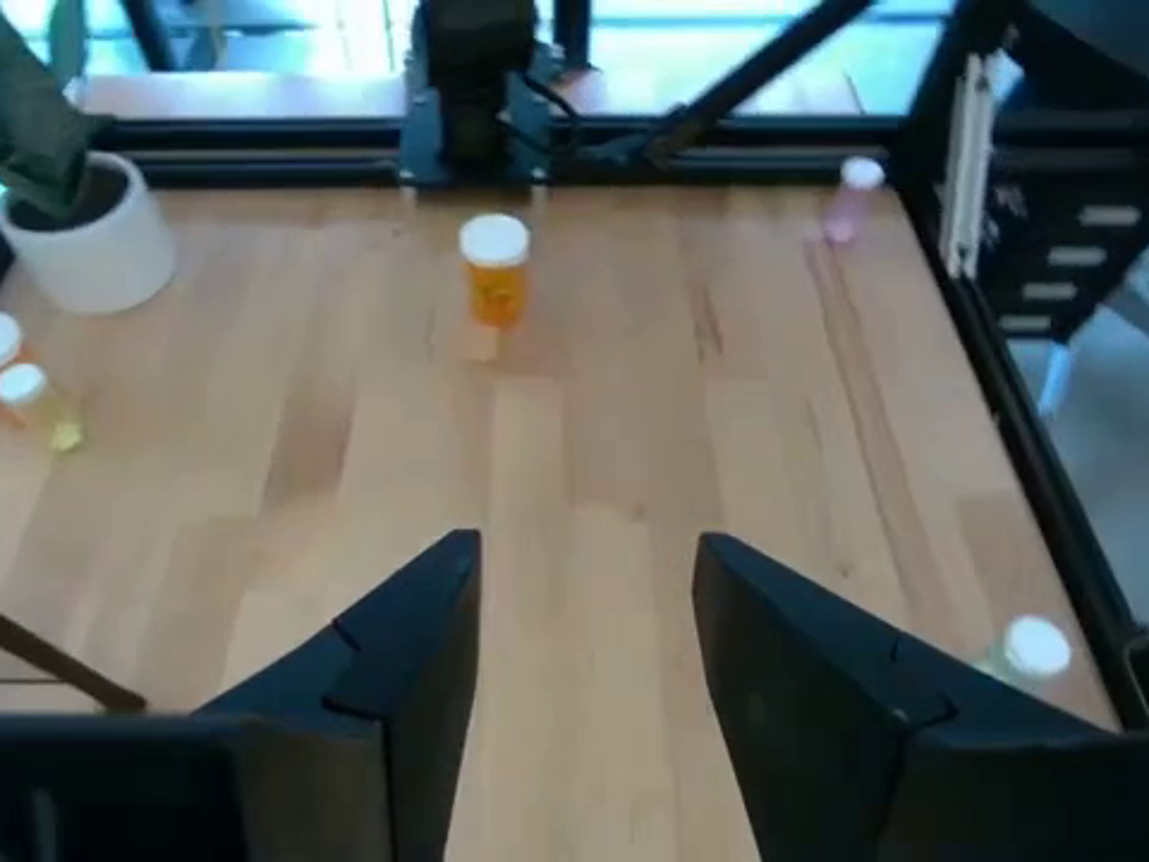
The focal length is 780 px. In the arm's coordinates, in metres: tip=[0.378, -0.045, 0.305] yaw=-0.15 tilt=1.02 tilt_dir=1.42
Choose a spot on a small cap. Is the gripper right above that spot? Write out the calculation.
Small cap: pixel (1037, 650)
Spot straight below the gripper: below the picture
Error right in the picture ≈ 0.229 m
Error up in the picture ≈ 0.091 m
Picture right, in the arm's axes = (cos(yaw), sin(yaw)) = (cos(-0.15), sin(-0.15)) = (0.989, -0.149)
Picture up, in the arm's axes = (-sin(yaw), cos(yaw)) = (0.149, 0.989)
Move = error right × picture right + error up × picture up = 0.229 × (0.989, -0.149) + 0.091 × (0.149, 0.989) = (0.240, 0.056) m
New position = tip + move = (0.378, -0.045) + (0.240, 0.056) = (0.618, 0.011) m
Length of the move = √(0.240² + 0.056²) = 0.246 m
Lined up (within 0.02 m)? 0.246 ≥ 0.02, so no
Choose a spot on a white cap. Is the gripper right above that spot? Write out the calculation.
White cap: pixel (496, 238)
Spot straight below the gripper: below the picture
Error right in the picture ≈ -0.026 m
Error up in the picture ≈ 0.368 m
Picture right, in the arm's axes = (cos(yaw), sin(yaw)) = (cos(-0.15), sin(-0.15)) = (0.989, -0.149)
Picture up, in the arm's axes = (-sin(yaw), cos(yaw)) = (0.149, 0.989)
Move = error right × picture right + error up × picture up = -0.026 × (0.989, -0.149) + 0.368 × (0.149, 0.989) = (0.029, 0.368) m
New position = tip + move = (0.378, -0.045) + (0.029, 0.368) = (0.407, 0.323) m
Length of the move = √(0.029² + 0.368²) = 0.369 m
Lined up (within 0.02 m)? 0.369 ≥ 0.02, so no
